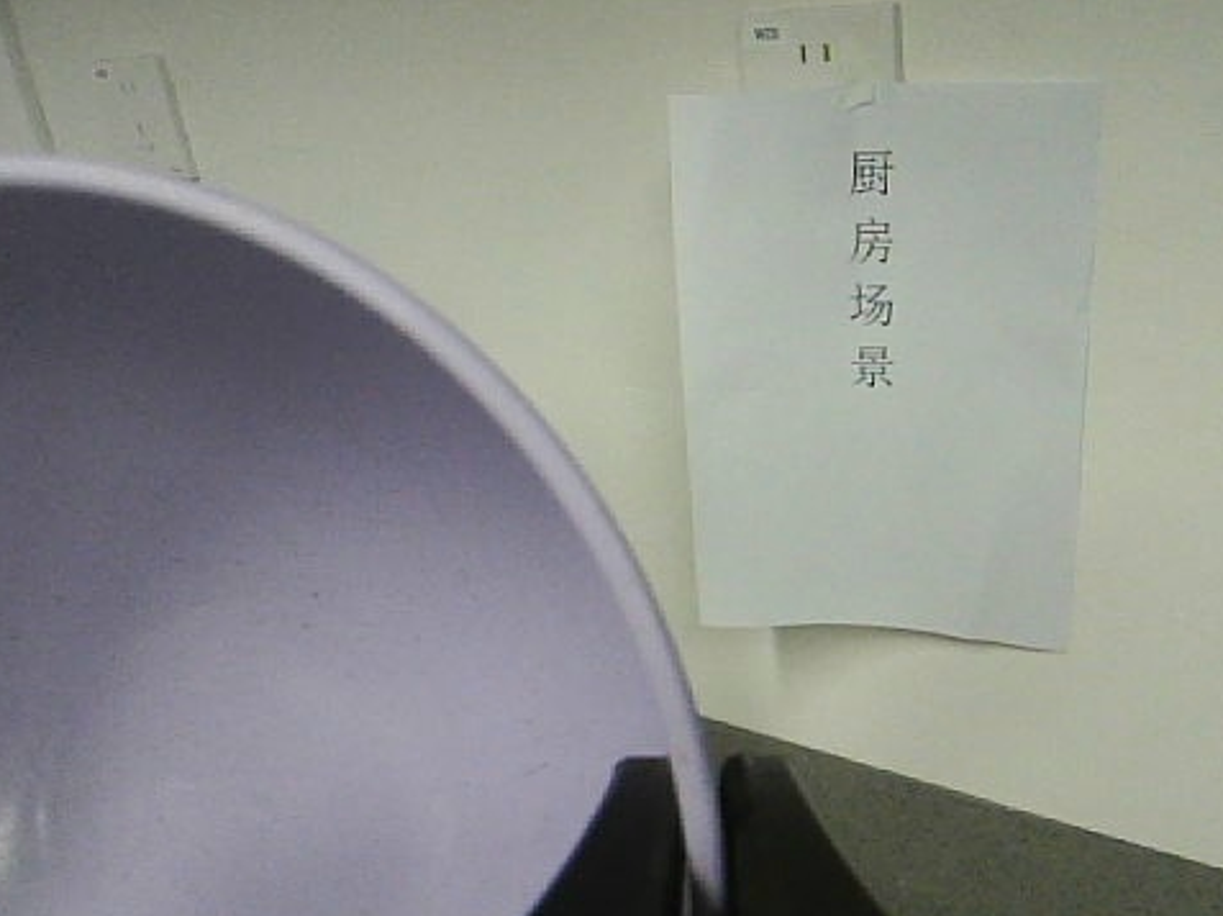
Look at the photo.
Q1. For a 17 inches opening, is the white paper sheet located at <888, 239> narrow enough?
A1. yep

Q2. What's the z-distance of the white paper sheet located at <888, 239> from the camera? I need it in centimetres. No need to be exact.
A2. 63 centimetres

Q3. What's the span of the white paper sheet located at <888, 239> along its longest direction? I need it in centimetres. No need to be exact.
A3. 29 centimetres

